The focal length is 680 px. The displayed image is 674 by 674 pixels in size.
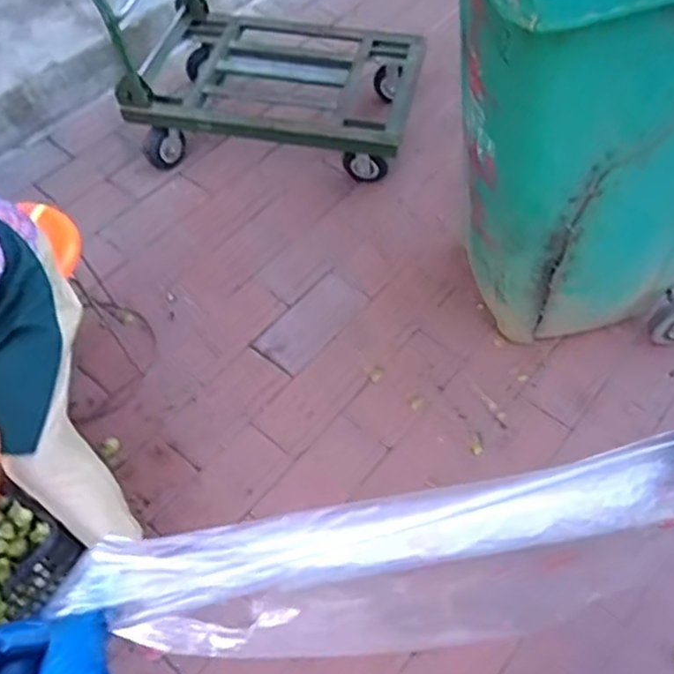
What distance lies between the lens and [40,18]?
2.208 metres

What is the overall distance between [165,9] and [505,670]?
2160mm

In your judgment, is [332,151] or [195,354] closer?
[195,354]

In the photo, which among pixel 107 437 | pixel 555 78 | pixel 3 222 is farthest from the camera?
pixel 107 437

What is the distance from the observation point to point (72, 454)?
47.26 inches

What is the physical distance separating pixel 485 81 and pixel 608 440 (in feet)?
2.839

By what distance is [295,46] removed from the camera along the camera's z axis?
2.041 meters

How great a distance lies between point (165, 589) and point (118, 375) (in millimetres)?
1346

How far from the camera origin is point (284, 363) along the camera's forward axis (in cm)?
164.8

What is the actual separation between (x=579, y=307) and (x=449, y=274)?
1.193ft

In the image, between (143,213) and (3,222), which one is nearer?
(3,222)

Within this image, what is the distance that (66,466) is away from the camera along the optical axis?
1.180 metres

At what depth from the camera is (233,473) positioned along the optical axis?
153.0cm

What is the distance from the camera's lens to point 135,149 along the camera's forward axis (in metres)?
2.154

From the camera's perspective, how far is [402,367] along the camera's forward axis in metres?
1.613

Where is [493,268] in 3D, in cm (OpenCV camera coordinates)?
(36.0, -15.7, 150.6)

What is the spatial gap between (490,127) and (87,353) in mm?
1042

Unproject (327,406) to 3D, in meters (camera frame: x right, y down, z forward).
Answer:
(-0.016, 0.160, 1.583)

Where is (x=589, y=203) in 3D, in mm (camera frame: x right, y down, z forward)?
(463, -245, 1183)

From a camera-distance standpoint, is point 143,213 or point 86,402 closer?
point 86,402

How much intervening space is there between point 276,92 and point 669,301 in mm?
1199

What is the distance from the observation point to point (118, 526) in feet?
4.163

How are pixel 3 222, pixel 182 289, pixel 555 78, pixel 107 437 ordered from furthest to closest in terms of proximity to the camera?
pixel 182 289
pixel 107 437
pixel 3 222
pixel 555 78
